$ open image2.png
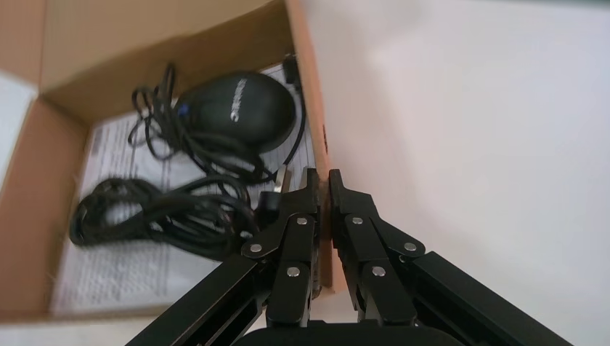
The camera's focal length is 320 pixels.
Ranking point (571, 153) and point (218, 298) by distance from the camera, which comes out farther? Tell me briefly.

That would be point (571, 153).

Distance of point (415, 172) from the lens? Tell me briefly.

Roughly 23.3 cm.

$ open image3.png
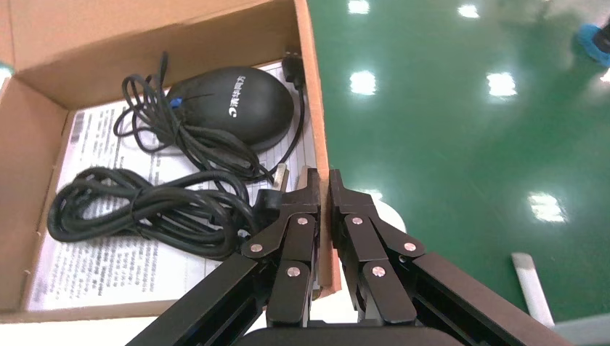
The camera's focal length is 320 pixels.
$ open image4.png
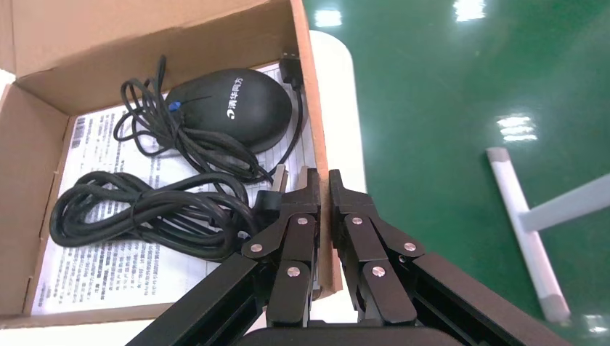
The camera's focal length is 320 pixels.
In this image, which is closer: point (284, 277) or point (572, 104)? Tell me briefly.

It looks like point (284, 277) is nearer.

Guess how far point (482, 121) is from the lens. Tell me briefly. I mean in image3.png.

I'd estimate 121.8 cm.

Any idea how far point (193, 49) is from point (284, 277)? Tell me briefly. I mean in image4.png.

Straight line: 21.1 cm.

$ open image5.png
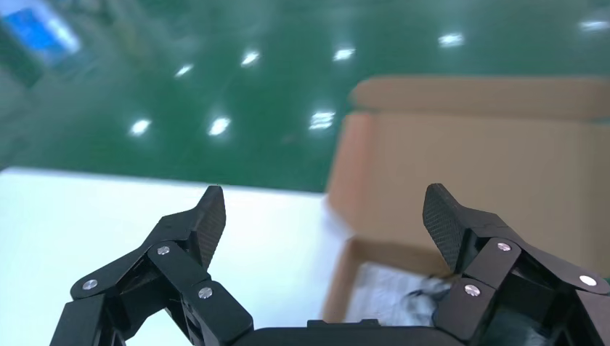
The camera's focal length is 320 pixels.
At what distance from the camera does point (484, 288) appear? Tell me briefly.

It's 8.0 cm away.

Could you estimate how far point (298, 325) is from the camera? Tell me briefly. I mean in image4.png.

That's 7.4 cm.

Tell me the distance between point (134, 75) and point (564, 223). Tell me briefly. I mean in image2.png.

Looks like 32.6 cm.

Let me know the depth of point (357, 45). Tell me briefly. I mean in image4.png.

It's roughly 111.2 cm from the lens.

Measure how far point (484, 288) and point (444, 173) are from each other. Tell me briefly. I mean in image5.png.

Around 29.4 cm.

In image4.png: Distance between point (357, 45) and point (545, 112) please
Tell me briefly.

Looks like 65.4 cm.

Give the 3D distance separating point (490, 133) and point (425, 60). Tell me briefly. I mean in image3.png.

Estimated: 39.9 cm.

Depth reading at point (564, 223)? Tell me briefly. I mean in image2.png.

Somewhere near 19.5 cm.

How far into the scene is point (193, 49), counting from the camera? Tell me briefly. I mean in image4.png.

Depth: 23.9 cm.

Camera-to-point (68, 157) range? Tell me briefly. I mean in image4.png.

The depth is 27.8 cm.

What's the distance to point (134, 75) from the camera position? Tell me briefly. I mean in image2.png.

I'd say 25.6 cm.

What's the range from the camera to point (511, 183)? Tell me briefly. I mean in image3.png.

Point (511, 183) sits about 111.1 cm away.

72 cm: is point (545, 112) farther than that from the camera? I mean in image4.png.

Yes

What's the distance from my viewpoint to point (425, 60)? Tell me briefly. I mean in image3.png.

133.2 cm from the camera.

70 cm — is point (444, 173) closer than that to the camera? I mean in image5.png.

Yes

